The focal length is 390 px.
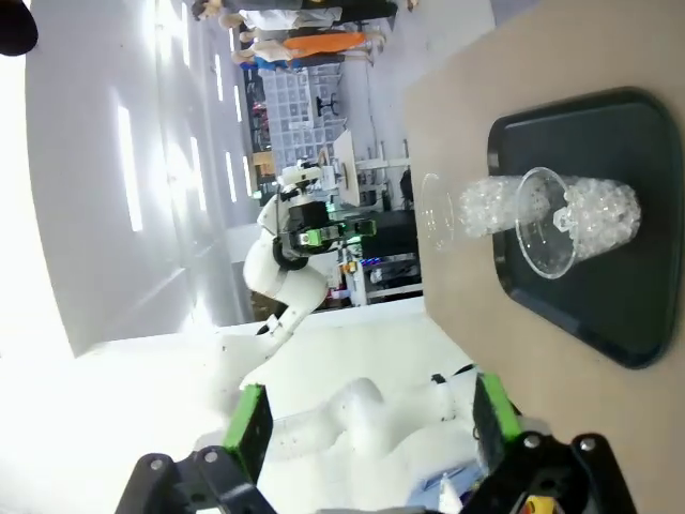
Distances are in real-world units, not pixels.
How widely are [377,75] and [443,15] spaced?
1.902m

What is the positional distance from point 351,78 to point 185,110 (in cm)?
250.9

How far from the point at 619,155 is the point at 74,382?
2382 millimetres

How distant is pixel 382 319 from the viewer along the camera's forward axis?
187.7 cm

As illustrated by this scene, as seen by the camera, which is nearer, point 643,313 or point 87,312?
point 643,313

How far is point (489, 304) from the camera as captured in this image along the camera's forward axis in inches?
24.98

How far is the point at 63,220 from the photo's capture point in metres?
1.834

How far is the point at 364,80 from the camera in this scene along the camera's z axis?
4511 millimetres

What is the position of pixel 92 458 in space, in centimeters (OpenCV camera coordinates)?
(-155.1, 117.5, 180.2)

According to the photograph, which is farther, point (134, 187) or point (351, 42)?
point (351, 42)

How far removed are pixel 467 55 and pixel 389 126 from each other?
11.681 feet

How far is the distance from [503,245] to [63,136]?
97.47 inches

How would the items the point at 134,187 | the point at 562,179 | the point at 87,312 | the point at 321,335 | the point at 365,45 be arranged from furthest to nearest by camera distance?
1. the point at 365,45
2. the point at 134,187
3. the point at 87,312
4. the point at 321,335
5. the point at 562,179

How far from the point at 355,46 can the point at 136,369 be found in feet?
11.721

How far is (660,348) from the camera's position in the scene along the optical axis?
0.253 meters

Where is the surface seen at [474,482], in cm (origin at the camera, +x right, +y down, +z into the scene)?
(82.1, 132.9, 203.4)

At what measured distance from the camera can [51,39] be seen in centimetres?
153.4

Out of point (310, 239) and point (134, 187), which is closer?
point (310, 239)

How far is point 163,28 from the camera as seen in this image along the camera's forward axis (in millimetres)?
3468

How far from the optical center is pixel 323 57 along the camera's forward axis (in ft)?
13.055

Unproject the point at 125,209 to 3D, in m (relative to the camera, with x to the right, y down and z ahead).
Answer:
(-1.739, -0.478, 2.701)

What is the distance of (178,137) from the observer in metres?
4.064

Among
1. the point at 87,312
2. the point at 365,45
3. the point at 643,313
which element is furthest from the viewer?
the point at 365,45
